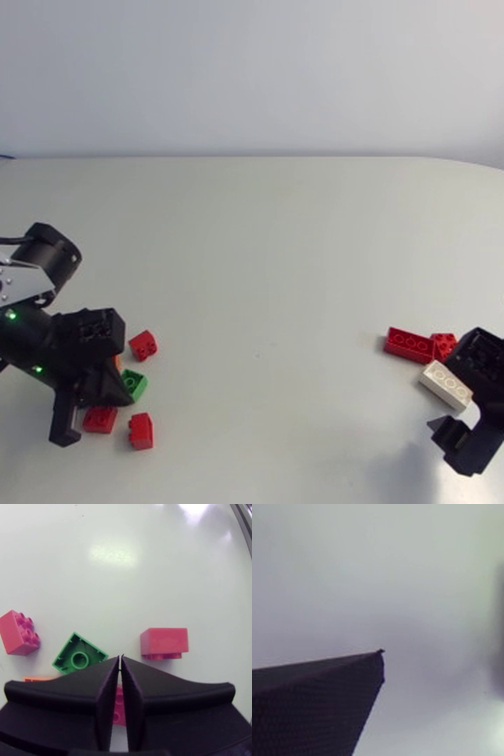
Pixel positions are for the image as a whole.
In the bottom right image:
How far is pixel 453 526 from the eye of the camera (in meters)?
0.149

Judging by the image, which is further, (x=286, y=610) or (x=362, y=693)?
(x=286, y=610)

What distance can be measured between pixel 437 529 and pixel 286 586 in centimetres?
7.7

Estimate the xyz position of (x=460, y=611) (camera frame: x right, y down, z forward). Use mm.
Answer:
(37, -8, 148)

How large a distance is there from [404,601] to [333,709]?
0.074 meters

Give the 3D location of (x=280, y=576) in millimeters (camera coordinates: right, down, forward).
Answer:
(-48, -23, 154)

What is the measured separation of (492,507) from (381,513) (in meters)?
0.055

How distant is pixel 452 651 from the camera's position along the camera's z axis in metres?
0.147

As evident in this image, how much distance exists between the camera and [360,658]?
0.335ft

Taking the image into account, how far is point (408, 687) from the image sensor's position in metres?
0.148

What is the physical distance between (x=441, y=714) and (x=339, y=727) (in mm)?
68

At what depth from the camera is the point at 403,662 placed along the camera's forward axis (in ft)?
0.488

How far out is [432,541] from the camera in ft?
0.491

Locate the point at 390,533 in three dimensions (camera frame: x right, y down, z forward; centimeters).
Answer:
(0.5, -4.4, 15.1)

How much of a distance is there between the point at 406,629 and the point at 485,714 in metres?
0.053

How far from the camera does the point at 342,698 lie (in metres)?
0.093

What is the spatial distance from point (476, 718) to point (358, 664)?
2.90 inches

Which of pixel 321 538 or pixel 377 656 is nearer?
pixel 377 656

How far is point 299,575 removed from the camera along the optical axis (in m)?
0.153

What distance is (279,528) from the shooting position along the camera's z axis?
0.155 meters
